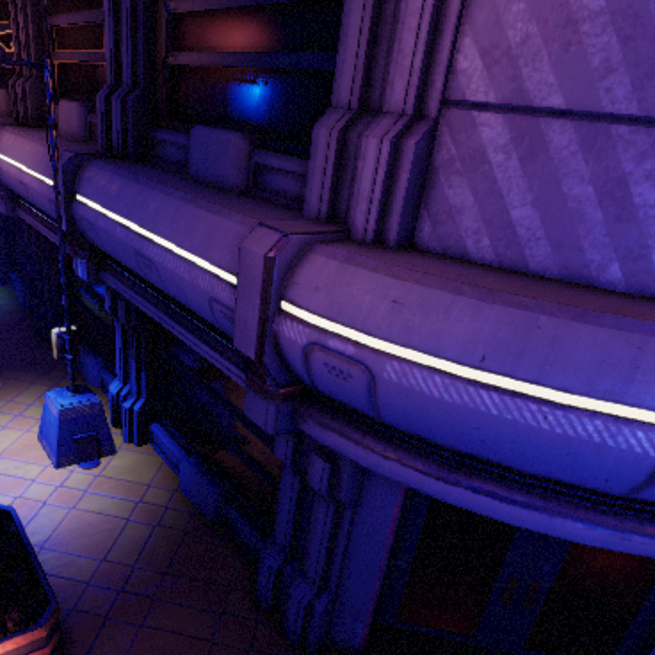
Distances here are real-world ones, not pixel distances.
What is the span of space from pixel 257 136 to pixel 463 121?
278 centimetres

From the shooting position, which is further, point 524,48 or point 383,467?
point 383,467

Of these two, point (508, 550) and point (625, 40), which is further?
point (508, 550)

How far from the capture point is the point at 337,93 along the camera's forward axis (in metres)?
5.02

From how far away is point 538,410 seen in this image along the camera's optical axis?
3.61 metres

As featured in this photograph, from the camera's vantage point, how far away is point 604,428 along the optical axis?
139 inches

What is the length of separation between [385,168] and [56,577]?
6.15m

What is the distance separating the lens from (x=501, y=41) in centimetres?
419

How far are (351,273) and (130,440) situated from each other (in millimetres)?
7003

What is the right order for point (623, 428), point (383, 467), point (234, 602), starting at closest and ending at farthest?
point (623, 428) < point (383, 467) < point (234, 602)

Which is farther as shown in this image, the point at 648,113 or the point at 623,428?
the point at 648,113

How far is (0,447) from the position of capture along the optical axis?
29.3 ft

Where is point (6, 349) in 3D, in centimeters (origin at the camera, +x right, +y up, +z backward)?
(-749, -53, -1249)

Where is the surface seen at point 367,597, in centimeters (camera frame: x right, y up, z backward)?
(43, -300, -601)

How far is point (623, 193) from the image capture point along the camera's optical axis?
160 inches

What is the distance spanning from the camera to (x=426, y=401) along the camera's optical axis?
3870mm

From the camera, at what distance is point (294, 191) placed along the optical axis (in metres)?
5.89

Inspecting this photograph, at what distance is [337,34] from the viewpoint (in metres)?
5.57

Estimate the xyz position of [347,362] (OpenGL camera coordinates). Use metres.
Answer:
(0.12, -0.28, -4.12)

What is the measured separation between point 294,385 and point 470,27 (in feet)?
9.26

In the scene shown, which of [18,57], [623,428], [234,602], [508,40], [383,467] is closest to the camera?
[623,428]

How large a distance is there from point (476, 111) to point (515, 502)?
275cm

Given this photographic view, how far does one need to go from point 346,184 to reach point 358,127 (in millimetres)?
421
